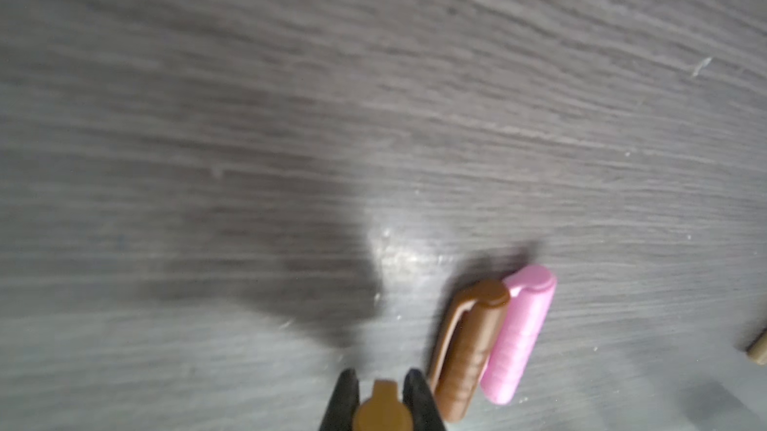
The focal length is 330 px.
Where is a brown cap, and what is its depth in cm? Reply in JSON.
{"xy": [381, 418], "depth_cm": 7.1}
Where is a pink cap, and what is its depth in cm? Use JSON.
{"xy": [530, 284], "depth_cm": 10.5}
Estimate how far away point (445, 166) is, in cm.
8.4
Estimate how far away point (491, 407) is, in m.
0.16
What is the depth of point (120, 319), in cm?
7.7
